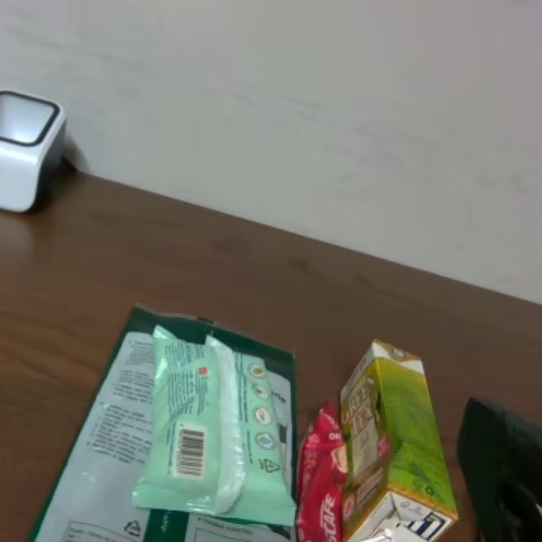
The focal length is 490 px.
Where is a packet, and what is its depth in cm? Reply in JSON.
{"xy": [322, 465], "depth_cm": 29.9}
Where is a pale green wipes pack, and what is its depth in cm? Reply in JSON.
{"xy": [213, 467], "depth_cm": 25.5}
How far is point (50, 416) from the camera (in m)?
0.296
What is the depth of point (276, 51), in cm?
52.7
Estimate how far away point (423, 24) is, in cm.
49.9
